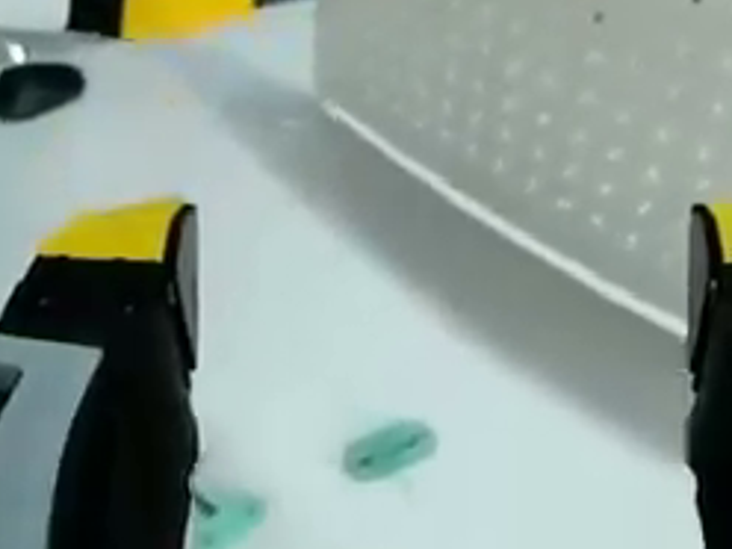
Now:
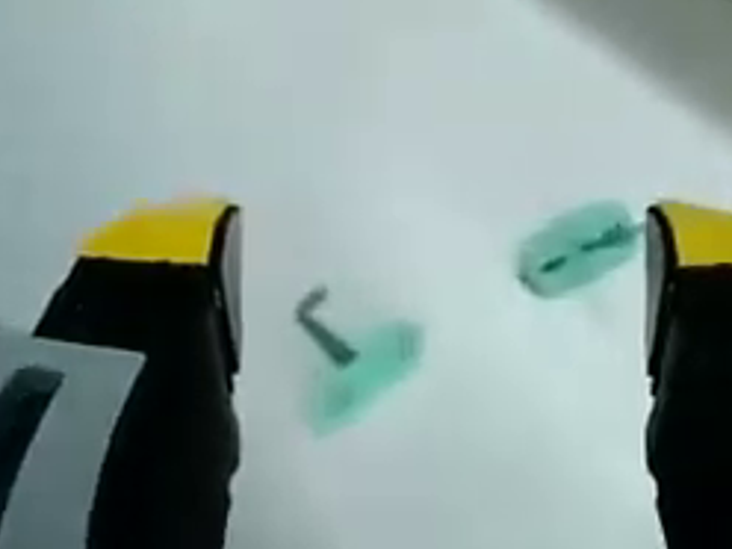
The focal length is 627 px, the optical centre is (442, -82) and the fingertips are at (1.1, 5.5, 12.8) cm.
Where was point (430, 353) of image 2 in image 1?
[273, 516]
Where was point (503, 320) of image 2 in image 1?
[330, 497]
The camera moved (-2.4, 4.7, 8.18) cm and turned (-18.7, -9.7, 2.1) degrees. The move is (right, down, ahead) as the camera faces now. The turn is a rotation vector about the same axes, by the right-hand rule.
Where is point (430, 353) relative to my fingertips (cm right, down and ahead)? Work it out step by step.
Match in image 1: (273, 516)
Lens distortion: too large to triangulate
Estimated depth ≈ 16.9 cm
Right of the camera ≈ -0.4 cm
Down from the camera ≈ 14.2 cm
Offset = (right, down, depth) − fingertips = (-0.4, 14.2, 16.9) − (1.1, 5.5, 12.8) = (-1.5, 8.7, 4.1) cm
Is that point where the fingertips would close? no
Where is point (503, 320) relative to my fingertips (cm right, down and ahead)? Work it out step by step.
Match in image 1: (330, 497)
Lens distortion: too large to triangulate
Estimated depth ≈ 17.9 cm
Right of the camera ≈ 2.1 cm
Down from the camera ≈ 13.5 cm
Offset = (right, down, depth) − fingertips = (2.1, 13.5, 17.9) − (1.1, 5.5, 12.8) = (1.0, 8.0, 5.1) cm
Is that point where the fingertips would close? no
